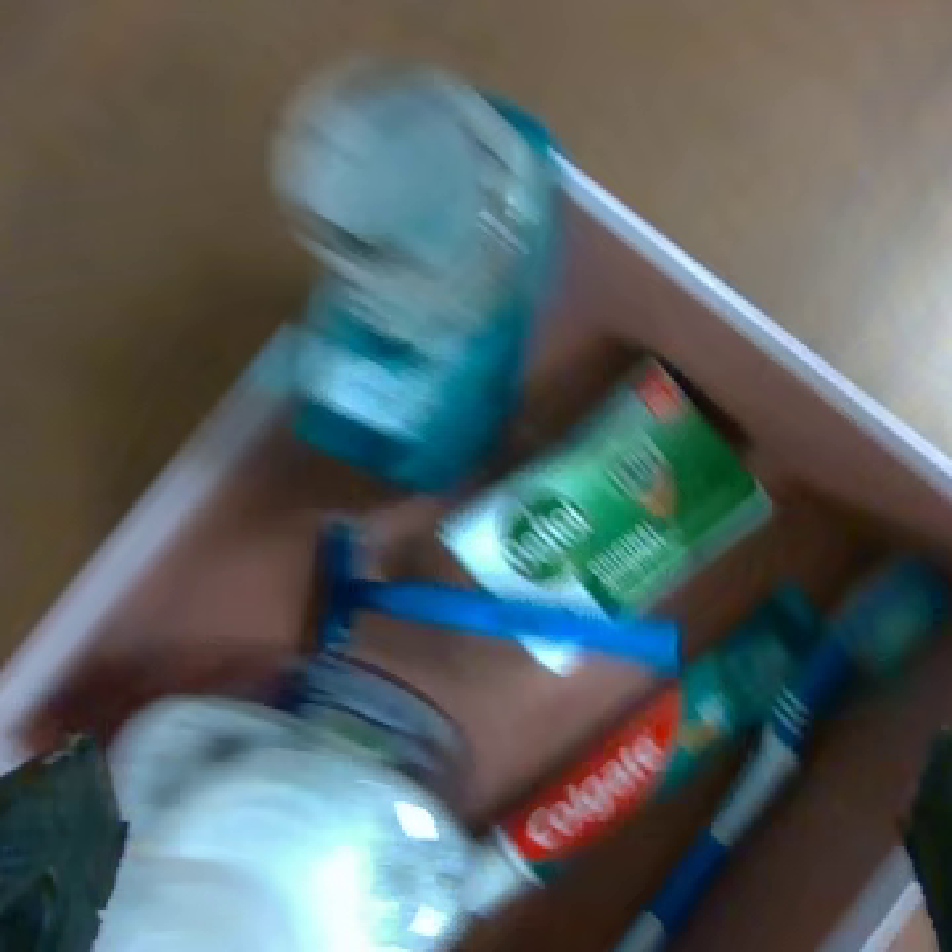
(1) Tell me the distance from the viewpoint to the blue-and-white toothbrush. [m] Answer in a sentence.
Solution: The distance from the camera to the blue-and-white toothbrush is 0.270 m.
(2) Tell me the distance from the viewpoint to the toothpaste tube at [715, 702]. [m] Answer in a sentence.
Solution: The distance from the camera to the toothpaste tube at [715, 702] is 0.272 m.
(3) Tell me the distance from the viewpoint to the mouthwash bottle. [m] Answer in a sentence.
Solution: The distance from the camera to the mouthwash bottle is 0.114 m.
(4) Would the toothpaste tube at [715, 702] go between two walls 0.01 m apart?
Solution: no
(5) How long is the toothpaste tube at [715, 702] physically? [m] Answer in a sentence.
Solution: The estimate for the length of the toothpaste tube at [715, 702] is 0.142 m.
